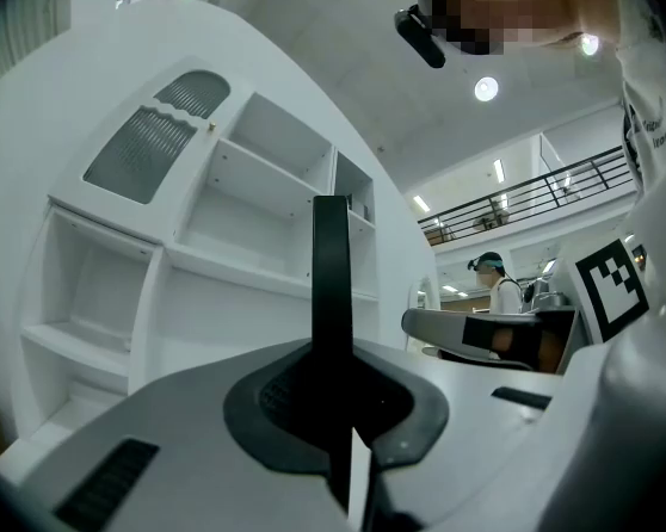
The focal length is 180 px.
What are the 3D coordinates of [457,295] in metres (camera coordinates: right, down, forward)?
(3.817, 0.946, 4.923)

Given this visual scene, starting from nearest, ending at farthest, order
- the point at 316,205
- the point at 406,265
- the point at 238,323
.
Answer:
the point at 316,205 < the point at 238,323 < the point at 406,265

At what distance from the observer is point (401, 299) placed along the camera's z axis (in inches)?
53.65

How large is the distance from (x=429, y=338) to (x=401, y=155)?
5.227m

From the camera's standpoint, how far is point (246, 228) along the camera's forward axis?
64.6cm

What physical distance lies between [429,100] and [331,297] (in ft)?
15.982

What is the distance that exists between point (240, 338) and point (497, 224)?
517.2 centimetres

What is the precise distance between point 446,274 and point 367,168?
165.30 inches

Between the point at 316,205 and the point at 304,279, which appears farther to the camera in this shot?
the point at 304,279

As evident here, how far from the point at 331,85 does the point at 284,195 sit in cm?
398.0

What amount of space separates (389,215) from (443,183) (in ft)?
12.196

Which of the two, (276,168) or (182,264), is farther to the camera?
(276,168)

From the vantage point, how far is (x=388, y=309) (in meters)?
1.214

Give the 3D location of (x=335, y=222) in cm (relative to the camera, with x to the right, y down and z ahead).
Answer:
(0.2, -2.3, 9.3)

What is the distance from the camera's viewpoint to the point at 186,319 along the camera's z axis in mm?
464

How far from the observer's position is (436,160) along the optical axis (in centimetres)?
372.2

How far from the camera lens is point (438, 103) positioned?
8.879 feet

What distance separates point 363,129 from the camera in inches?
142.42

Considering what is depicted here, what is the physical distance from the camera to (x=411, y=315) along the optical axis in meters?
0.148

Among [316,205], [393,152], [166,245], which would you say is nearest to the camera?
[316,205]

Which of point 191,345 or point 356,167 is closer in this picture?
point 191,345

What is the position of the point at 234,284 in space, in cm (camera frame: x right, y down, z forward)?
(-34.6, 6.9, 58.9)

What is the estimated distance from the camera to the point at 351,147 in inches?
53.81
